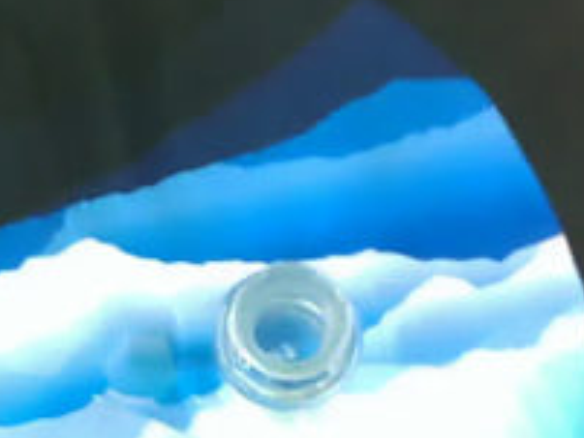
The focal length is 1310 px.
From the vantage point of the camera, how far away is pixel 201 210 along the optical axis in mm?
477

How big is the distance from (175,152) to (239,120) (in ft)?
0.087

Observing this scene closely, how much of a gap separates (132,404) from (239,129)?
0.359 ft

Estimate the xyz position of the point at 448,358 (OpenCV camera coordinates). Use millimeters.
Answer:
(53, 48, 468)

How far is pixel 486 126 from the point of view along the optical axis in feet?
1.616

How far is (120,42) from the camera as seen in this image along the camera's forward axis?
49.2cm

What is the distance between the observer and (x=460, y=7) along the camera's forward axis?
50.5 cm

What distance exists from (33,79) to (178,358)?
0.119 metres

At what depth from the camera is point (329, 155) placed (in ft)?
1.595

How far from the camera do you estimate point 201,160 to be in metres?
0.482

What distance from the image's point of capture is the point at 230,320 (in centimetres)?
40.4

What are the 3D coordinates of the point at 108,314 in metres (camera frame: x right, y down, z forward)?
(-0.065, 0.034, 0.464)

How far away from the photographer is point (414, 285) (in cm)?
47.5

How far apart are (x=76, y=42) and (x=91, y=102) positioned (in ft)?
0.083

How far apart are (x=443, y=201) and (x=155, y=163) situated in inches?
4.08

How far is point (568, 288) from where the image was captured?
0.478 metres

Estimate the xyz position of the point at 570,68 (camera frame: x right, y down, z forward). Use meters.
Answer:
(0.099, -0.055, 0.501)
